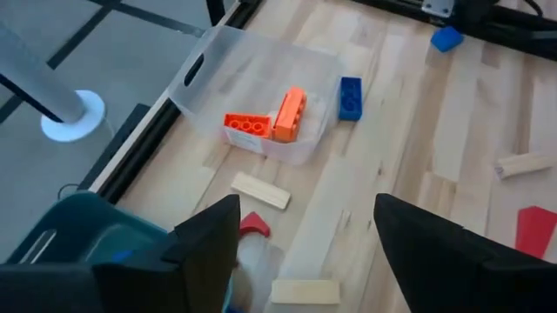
In camera coordinates, point (x=50, y=59) has a depth of 1.6 m.
Point (x=63, y=149) lies at roughly 1.4 m from the camera.
Between point (x=151, y=124) and point (x=117, y=14), the one more in the foreground is point (x=151, y=124).
In this image, the depth of point (x=16, y=163) is roughly 1.3 m.
Looking at point (x=171, y=57) and point (x=257, y=162), what sits nearer the lens is point (x=257, y=162).
Measured point to point, point (x=117, y=14) and point (x=151, y=124) are 1.8 m apart.
